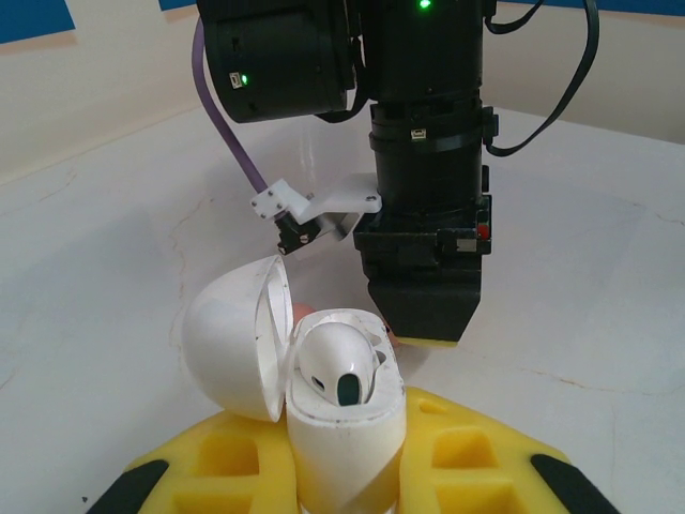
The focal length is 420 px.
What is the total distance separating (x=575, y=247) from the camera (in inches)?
14.40

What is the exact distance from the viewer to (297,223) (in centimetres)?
25.0

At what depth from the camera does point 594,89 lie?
58.9 centimetres

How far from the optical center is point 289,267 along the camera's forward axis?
0.356 meters

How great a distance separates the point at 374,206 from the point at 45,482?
0.231 meters

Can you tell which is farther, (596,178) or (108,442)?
(596,178)

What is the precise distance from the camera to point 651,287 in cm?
32.7

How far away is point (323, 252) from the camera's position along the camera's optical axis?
0.370m

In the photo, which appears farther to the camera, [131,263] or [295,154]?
[295,154]

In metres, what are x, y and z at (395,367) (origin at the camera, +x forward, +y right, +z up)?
(0.075, 0.009, -0.020)

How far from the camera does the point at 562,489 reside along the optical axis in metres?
0.054

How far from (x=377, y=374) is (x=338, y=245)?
1.005ft

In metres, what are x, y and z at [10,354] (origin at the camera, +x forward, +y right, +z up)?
(0.290, -0.232, -0.069)

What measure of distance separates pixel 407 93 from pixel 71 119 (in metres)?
0.523

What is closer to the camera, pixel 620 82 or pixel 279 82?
pixel 279 82

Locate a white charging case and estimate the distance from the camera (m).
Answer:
[345, 427], 0.061 m

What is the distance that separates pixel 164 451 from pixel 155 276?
312mm

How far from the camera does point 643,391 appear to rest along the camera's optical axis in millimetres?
258
